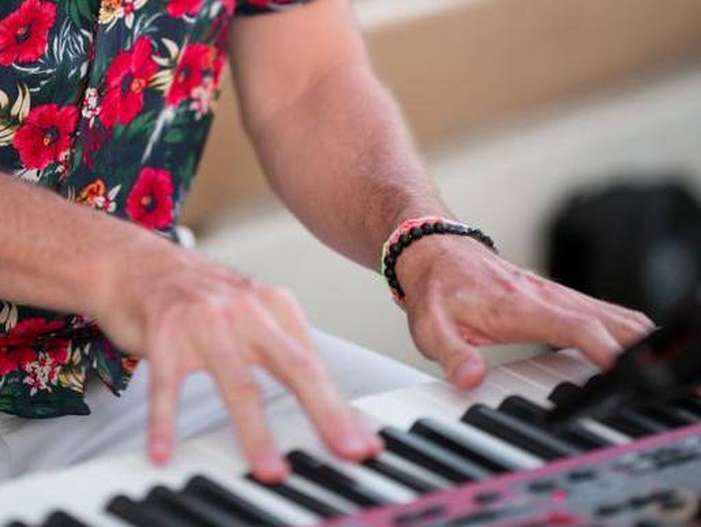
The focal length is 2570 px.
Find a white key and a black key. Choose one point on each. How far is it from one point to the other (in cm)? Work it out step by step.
White key: at (291, 479), depth ≈ 174.4 cm
Black key: at (517, 433), depth ≈ 181.5 cm
Gap across the image ≈ 16.4 cm
Depth gap = 181.5 − 174.4 = 7.1 cm
Total distance = √(gap across the image² + depth gap²) = √(16.4² + 7.1²) = 17.9 cm
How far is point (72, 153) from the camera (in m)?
2.235
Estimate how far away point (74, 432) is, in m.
2.225
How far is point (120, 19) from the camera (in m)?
2.225
